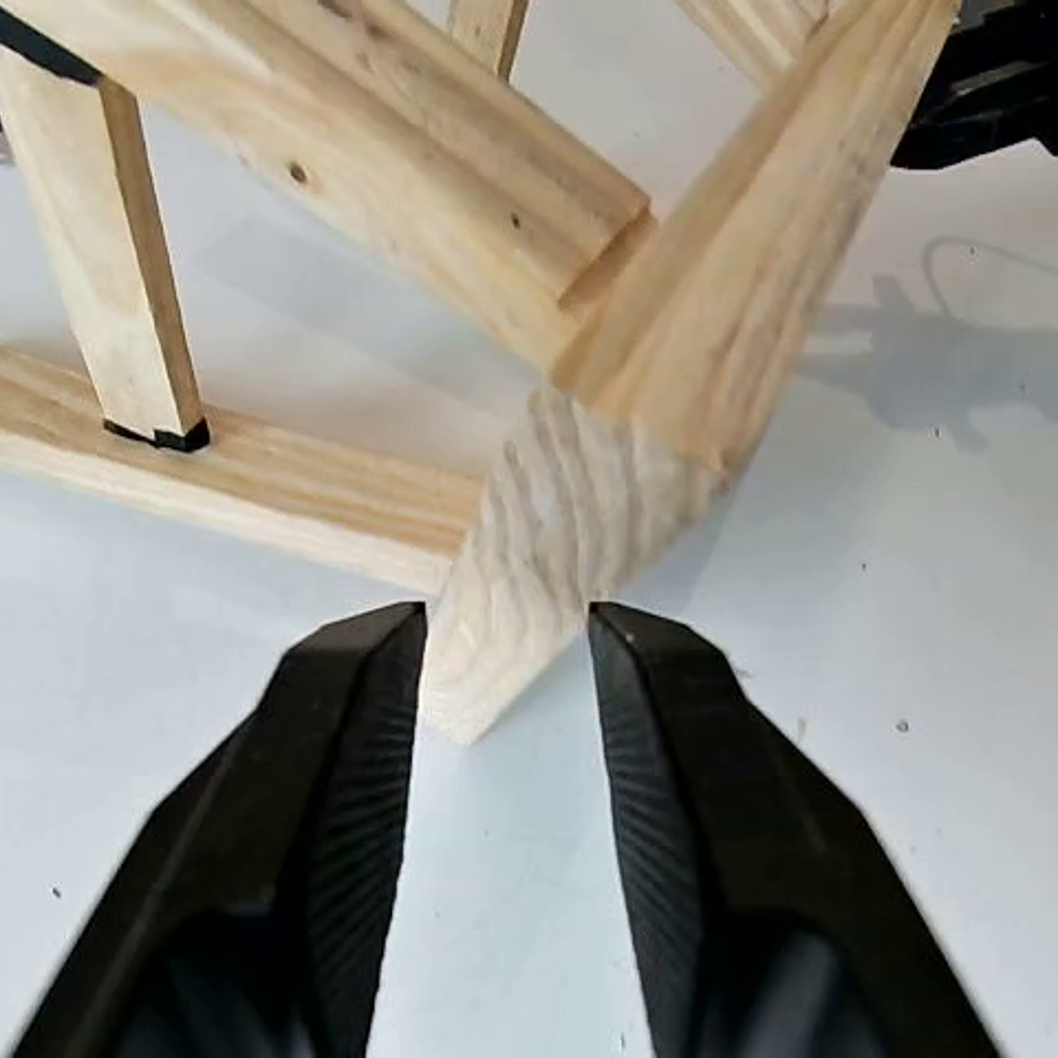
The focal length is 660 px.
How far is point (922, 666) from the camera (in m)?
0.22
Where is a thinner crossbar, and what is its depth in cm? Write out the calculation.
Position in the image: (113, 243)
Edges: (57, 76), (181, 448)
Span in the image = sqrt((181 - 57)**2 + (448 - 76)**2) = 392 px
Actual span ~ 9.2 cm
Depth = focal length * actual span / span in the image = 660 * 9.2 / 392 = 15.5 cm
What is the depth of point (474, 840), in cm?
17.3
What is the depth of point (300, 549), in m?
0.20
